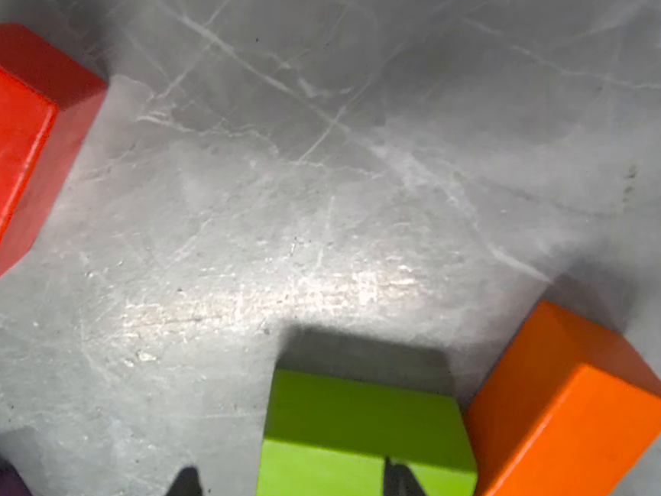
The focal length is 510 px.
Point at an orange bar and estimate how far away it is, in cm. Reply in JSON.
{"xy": [562, 430], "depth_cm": 13.6}
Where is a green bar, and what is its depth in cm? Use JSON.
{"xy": [356, 423], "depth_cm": 15.4}
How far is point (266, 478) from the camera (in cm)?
15.0
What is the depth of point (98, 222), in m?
0.16
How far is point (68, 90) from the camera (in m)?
0.13
